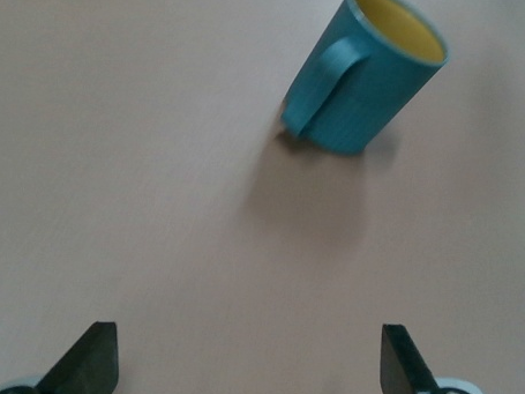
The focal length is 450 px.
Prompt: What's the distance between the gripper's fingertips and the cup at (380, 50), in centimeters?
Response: Approximately 18.0 centimeters.

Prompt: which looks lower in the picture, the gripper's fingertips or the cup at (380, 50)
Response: The gripper's fingertips.

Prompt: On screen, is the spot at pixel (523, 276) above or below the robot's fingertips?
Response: Above.

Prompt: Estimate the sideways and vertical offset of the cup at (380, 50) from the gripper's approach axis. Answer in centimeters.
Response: 7.0 centimeters right and 12.1 centimeters up.

